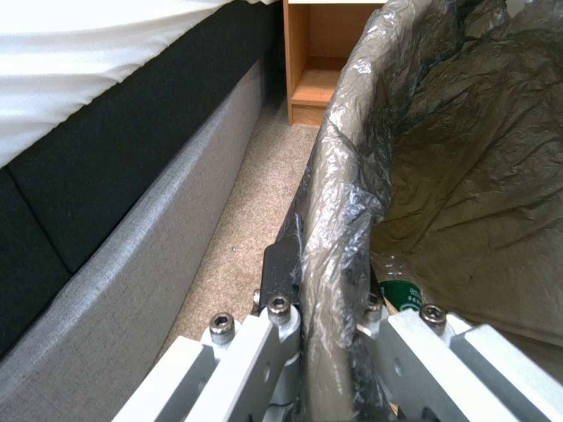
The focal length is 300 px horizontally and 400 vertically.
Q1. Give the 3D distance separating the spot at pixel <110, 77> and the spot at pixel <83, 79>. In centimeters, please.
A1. 3.8 centimeters.

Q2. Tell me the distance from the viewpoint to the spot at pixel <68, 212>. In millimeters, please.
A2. 349 millimeters.

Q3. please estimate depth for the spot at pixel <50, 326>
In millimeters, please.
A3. 341 millimeters.

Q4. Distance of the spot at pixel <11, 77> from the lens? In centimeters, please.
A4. 25.1 centimeters.

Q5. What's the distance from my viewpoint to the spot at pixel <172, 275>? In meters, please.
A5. 0.517 meters.

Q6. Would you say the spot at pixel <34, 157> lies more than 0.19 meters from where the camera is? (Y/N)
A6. Y.

